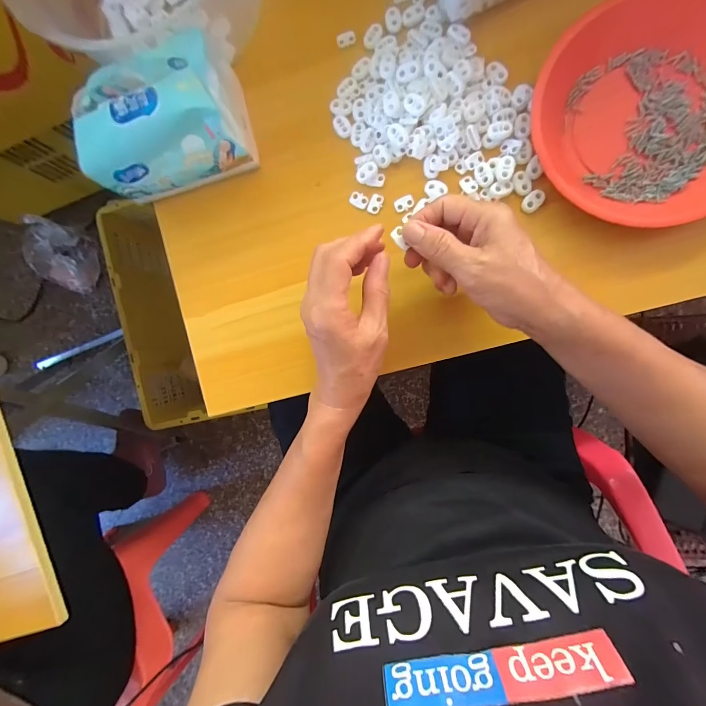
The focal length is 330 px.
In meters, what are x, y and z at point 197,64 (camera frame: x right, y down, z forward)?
(-0.129, -0.239, 0.277)

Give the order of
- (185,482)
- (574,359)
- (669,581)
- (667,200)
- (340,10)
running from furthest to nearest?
1. (185,482)
2. (340,10)
3. (667,200)
4. (574,359)
5. (669,581)

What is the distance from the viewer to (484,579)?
19.8cm

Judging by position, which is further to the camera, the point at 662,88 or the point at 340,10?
the point at 340,10

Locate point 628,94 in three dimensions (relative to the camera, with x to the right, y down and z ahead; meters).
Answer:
(0.248, -0.233, 0.301)

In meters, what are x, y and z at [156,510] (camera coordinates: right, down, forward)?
(-0.573, 0.459, 0.976)

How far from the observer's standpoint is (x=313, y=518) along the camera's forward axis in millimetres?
297

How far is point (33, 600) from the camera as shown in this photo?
0.459m

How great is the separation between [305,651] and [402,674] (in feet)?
0.175

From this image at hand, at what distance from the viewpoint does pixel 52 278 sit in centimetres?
92.1

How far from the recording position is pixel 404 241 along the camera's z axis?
264mm

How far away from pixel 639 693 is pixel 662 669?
15 mm

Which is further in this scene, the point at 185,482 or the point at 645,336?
the point at 185,482

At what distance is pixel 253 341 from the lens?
368mm

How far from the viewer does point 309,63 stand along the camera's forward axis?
1.456ft

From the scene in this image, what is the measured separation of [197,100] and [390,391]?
0.705 m

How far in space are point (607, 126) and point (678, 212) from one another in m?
0.100

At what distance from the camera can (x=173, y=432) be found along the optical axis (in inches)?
34.55

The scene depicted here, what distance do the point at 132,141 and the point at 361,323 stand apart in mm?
262

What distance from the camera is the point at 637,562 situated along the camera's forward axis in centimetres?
18.4

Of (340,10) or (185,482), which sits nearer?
(340,10)

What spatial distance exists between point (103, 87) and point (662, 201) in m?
0.527

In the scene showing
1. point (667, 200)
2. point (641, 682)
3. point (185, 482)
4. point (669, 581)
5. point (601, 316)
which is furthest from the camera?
point (185, 482)
